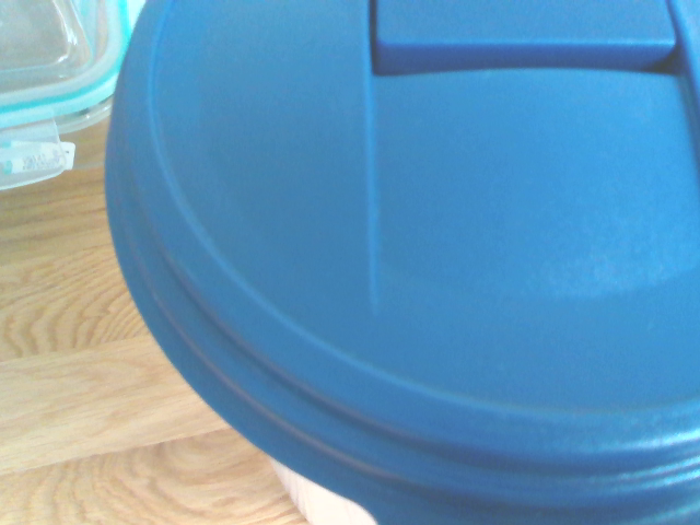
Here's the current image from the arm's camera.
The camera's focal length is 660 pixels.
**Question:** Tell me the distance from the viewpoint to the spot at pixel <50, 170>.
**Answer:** about 28.5 centimetres

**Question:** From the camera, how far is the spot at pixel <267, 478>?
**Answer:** about 28.3 centimetres

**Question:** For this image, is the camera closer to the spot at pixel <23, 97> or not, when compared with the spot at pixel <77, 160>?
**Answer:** yes

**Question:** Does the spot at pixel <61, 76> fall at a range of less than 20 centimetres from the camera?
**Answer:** no

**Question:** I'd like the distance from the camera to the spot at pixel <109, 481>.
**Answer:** about 27.8 centimetres

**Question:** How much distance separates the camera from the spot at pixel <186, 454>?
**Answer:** about 28.5 centimetres

